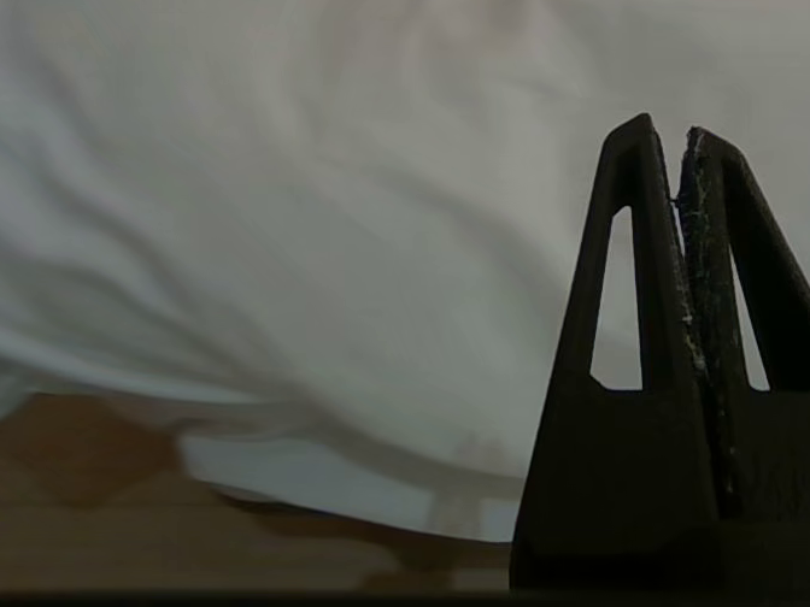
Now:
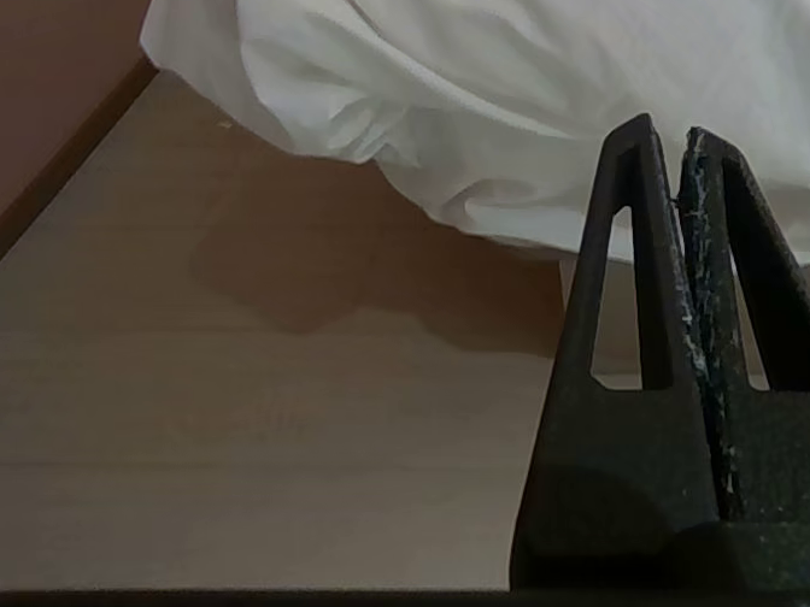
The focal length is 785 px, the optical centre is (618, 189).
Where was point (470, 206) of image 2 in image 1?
[191, 441]
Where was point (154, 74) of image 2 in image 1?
hidden
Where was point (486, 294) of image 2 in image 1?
hidden
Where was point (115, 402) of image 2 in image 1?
out of view
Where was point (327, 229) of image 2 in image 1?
hidden
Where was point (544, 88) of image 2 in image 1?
[191, 356]
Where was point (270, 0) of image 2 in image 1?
out of view
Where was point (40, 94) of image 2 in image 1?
out of view
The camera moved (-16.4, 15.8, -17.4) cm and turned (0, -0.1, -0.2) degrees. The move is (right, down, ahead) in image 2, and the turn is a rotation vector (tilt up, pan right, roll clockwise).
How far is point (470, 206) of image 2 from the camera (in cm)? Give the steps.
In image 1: (191, 441)
Lens distortion: small
Corrected for the turn = (191, 441) rotated by (0, 0.1, 0.2) degrees = (192, 439)
Disparity in x = 192 - 470 = -278 px
Pixels from centre = 192 - 618 = -426 px
Depth = (focal length * move right - pixels from centre * move ahead) / disparity = (785 * (-16.4) - (-426) * (-17.4)) / (-278) = (-12874 - 7412.4) / (-278) = -20286.4 / (-278) = 73.0 cm
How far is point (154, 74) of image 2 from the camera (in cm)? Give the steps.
In image 1: hidden, so can't triangulate
Estimated depth: about 149.9 cm
